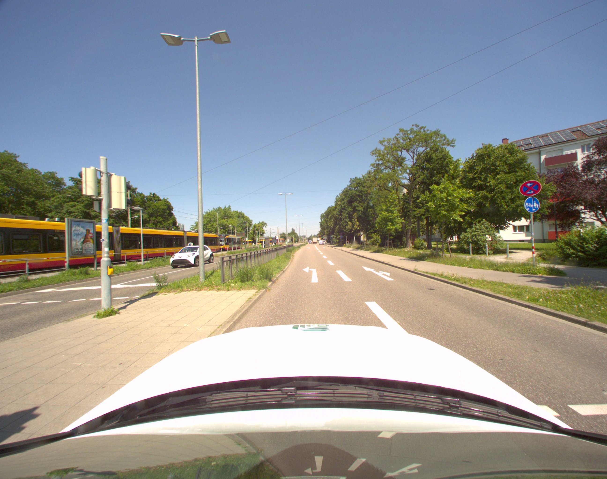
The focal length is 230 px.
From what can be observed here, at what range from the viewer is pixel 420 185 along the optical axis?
31335 mm

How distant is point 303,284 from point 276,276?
5.72 ft

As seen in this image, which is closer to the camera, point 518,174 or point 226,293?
point 226,293

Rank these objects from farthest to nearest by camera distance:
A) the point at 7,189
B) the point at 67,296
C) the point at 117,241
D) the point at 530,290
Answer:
the point at 7,189 → the point at 117,241 → the point at 67,296 → the point at 530,290

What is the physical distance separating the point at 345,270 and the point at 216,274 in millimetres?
6101

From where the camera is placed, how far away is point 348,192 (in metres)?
54.9

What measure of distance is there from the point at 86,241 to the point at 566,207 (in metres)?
40.3

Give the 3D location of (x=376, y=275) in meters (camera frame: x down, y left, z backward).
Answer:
(1.61, -2.98, -9.91)

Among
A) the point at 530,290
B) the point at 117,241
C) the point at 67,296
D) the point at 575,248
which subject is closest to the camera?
the point at 530,290

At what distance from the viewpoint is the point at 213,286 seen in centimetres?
727

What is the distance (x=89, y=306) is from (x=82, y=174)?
3.73m

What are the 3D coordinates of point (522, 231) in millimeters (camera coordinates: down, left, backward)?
(-976, -34015, -36024)

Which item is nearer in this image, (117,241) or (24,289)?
(24,289)

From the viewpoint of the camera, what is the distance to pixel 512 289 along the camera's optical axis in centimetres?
619

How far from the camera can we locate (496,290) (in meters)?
6.15

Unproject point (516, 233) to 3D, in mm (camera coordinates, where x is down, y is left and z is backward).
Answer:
(-813, -33356, -36206)

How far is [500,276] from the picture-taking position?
26.2 feet

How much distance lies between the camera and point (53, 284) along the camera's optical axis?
382 inches

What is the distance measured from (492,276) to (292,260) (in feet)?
39.6

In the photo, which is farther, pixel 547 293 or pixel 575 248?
pixel 575 248

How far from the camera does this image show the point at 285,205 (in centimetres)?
3417

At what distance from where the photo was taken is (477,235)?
60.4ft

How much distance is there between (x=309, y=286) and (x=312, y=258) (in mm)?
12880
